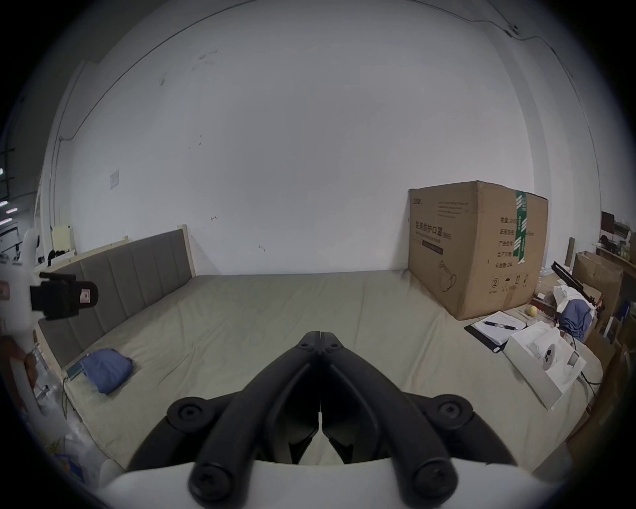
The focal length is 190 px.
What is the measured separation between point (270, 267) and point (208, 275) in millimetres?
488

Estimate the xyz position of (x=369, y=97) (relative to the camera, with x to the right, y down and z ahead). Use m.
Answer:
(0.316, -0.962, 0.859)

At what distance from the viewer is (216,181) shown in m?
1.067

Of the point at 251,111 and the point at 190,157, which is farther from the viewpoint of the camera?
the point at 190,157

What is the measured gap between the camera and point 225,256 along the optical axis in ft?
3.915

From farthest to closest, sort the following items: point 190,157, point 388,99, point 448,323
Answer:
point 190,157 → point 388,99 → point 448,323

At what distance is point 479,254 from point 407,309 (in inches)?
13.63

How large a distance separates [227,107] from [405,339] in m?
1.599

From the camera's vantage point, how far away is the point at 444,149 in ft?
2.959

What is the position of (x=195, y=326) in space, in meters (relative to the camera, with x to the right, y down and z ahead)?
(-0.479, 0.281, 0.606)

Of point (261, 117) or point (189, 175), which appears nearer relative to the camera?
point (261, 117)

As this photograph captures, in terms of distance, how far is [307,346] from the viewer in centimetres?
8.9

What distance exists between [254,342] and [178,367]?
264mm

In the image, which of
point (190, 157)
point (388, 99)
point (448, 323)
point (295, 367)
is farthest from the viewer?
point (190, 157)

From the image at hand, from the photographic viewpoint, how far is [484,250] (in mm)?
473

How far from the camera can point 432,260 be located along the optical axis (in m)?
0.785

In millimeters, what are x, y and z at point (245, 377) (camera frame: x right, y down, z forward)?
(-186, 316, 399)

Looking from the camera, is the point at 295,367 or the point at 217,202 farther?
the point at 217,202

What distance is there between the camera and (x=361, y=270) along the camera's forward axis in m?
1.157

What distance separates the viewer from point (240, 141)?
993 mm

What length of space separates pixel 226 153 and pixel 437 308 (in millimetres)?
1432

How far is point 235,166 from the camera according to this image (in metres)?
1.038

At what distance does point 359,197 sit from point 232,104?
42.15 inches
